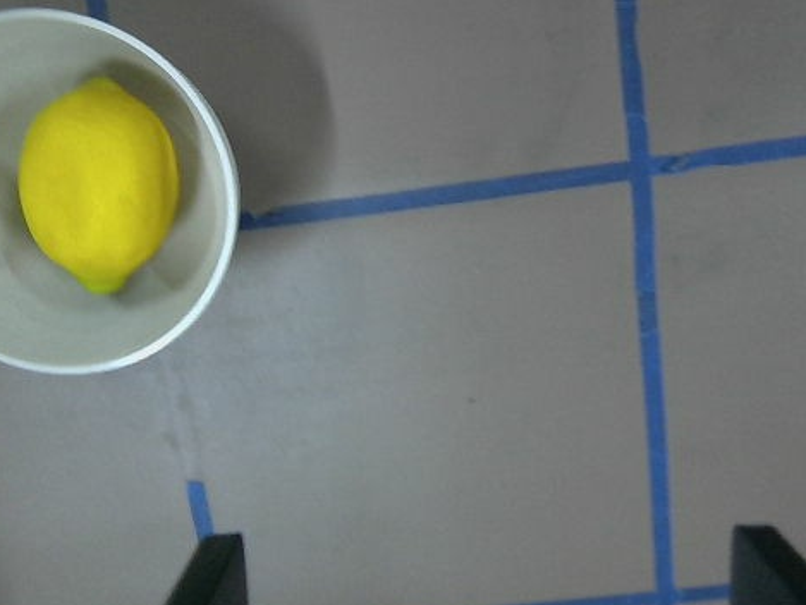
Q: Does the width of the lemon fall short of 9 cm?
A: yep
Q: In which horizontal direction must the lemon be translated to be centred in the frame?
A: right
